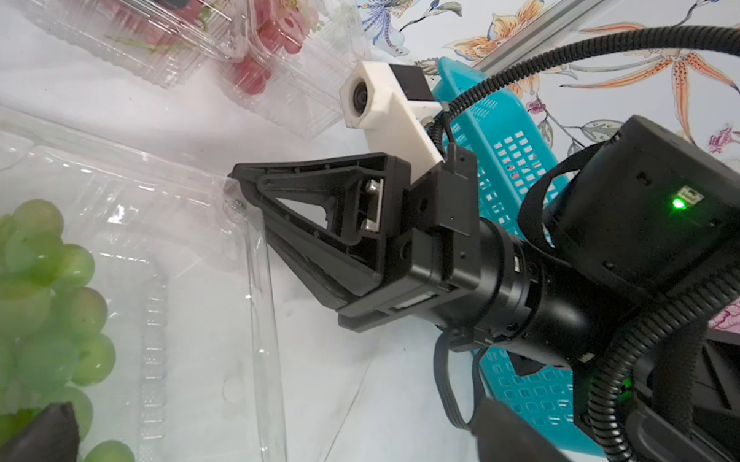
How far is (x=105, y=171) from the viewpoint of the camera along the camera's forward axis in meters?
0.193

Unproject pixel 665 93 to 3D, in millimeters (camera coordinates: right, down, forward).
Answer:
(399, -185, 670)

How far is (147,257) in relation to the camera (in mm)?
197

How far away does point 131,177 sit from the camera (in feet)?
0.672

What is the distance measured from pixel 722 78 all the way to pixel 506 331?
0.624 metres

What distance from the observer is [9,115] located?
16.3 centimetres

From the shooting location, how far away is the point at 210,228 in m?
0.236

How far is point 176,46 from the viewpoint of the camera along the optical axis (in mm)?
219

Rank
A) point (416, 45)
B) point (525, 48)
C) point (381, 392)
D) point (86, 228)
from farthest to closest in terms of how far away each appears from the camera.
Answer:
point (525, 48) → point (416, 45) → point (381, 392) → point (86, 228)

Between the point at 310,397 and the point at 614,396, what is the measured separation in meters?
0.145

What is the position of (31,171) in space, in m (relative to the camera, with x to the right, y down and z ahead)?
(-0.159, -0.025, 0.163)

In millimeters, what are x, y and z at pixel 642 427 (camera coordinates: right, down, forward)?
(102, 71, 198)

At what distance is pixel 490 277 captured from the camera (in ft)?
0.644

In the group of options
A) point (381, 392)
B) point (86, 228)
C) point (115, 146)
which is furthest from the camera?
point (381, 392)

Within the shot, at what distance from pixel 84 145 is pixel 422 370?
28.8 cm

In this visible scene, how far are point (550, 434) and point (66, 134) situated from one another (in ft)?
1.342

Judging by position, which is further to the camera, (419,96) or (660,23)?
(660,23)

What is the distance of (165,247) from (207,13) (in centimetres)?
12.6

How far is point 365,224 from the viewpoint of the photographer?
7.53 inches

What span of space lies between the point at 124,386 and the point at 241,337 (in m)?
0.068

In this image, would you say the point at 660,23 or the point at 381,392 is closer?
the point at 381,392

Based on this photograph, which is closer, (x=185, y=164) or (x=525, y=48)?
(x=185, y=164)

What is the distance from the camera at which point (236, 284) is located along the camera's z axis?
237 mm
